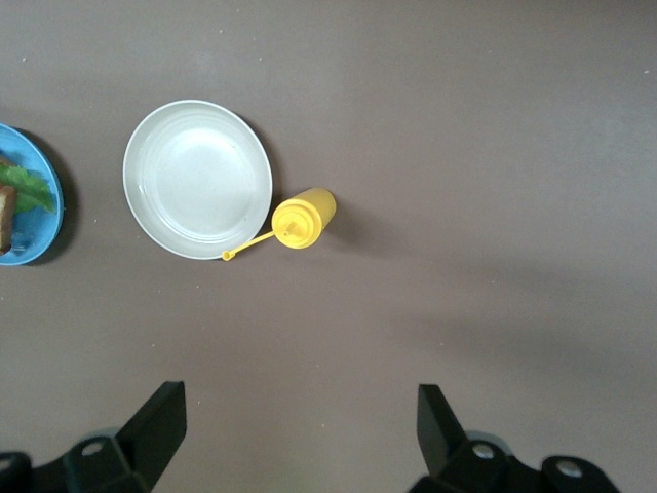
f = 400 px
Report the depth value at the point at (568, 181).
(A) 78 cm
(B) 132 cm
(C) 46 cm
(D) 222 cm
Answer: C
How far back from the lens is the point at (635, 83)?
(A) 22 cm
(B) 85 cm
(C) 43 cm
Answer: C
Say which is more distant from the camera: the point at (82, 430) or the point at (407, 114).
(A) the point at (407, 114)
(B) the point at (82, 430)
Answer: B
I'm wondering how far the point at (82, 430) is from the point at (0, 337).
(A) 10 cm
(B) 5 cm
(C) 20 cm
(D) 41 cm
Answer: C
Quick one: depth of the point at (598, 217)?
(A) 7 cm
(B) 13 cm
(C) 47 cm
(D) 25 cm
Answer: C
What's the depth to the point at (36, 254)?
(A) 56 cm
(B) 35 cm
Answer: A
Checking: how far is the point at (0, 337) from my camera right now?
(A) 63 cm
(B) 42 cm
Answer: A
